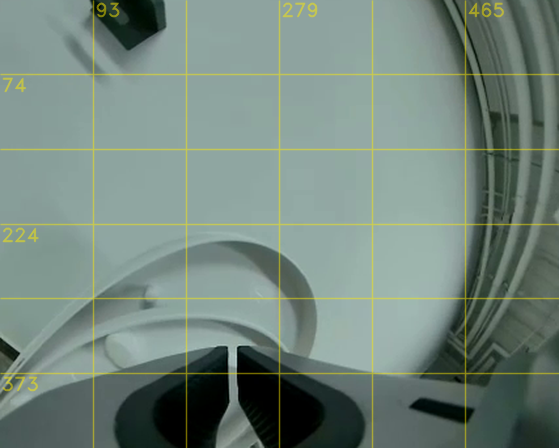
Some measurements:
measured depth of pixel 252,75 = 16 inches
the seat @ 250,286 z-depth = 11 inches
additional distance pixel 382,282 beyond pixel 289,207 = 5 inches
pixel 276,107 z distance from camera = 17 inches
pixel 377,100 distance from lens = 22 inches
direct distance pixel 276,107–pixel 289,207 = 9 inches
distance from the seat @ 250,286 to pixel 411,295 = 30 inches
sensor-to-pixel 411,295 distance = 29 inches
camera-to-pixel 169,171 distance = 14 inches
